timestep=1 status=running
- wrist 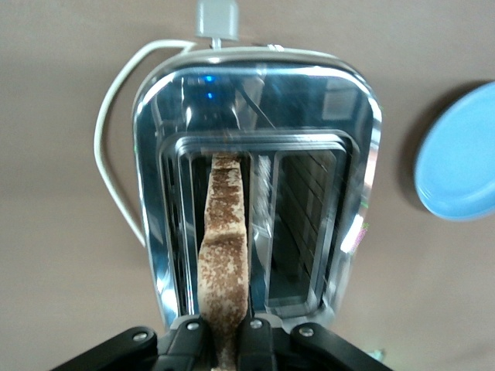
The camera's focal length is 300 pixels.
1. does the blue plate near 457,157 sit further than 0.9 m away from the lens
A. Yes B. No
B.
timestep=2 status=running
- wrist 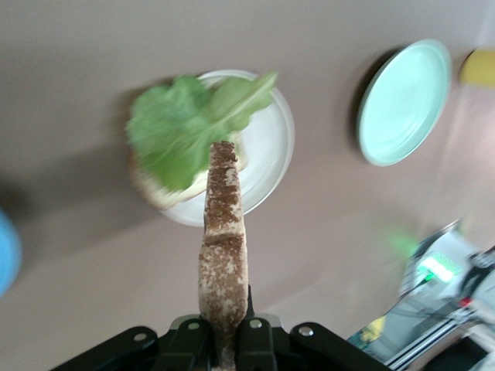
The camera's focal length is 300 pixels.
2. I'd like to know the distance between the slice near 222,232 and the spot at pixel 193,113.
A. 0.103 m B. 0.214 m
B.
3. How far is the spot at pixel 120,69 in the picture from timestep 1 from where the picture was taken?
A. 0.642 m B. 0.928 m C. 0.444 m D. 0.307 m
D.
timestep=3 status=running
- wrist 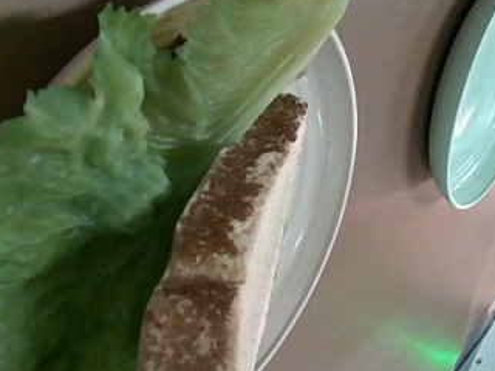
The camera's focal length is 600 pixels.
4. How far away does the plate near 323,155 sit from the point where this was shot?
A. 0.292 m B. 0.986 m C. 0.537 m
A.
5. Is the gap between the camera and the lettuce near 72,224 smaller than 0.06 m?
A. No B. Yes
A.
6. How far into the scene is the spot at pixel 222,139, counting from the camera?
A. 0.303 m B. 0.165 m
B.
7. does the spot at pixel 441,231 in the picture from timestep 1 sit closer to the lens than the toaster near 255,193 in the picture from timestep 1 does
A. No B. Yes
A.
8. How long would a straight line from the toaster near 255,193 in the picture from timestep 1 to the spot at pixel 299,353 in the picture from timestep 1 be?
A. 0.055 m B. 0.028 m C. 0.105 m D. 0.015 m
C.
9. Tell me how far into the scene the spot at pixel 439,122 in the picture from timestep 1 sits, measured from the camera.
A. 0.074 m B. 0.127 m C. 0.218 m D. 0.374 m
D.
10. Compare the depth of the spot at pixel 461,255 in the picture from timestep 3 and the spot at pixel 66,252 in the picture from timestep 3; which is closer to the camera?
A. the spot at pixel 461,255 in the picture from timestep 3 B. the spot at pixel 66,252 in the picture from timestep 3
B.
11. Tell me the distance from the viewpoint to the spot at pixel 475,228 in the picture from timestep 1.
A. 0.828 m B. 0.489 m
B.
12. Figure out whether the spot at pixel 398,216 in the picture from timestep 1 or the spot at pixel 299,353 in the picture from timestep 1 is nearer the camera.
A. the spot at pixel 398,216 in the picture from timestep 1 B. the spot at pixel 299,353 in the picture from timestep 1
B.
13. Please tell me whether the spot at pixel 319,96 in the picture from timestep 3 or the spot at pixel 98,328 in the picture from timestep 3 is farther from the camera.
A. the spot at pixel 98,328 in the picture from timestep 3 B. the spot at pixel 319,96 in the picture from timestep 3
B.
